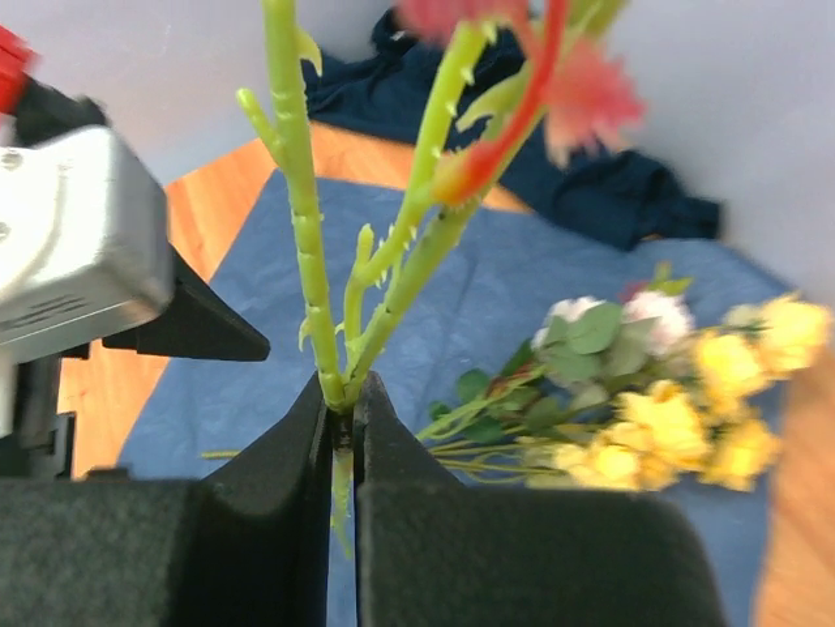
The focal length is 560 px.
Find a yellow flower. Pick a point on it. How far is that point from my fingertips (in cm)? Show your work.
Where the fingertips would meet: pixel (349, 383), depth ≈ 14.9 cm
Yellow flower: pixel (797, 323), depth ≈ 36.0 cm
Forward = object depth - fingertip depth = 36.0 - 14.9 = 21.1 cm
Right of the fingertips ≈ 28.2 cm
Down from the fingertips ≈ -1.1 cm
Distance = √(forward² + right² + down²) = √(21.1² + 28.2² + (-1.1)²) = 35.2 cm
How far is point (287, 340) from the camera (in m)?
0.557
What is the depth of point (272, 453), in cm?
8.9
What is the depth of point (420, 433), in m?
0.462
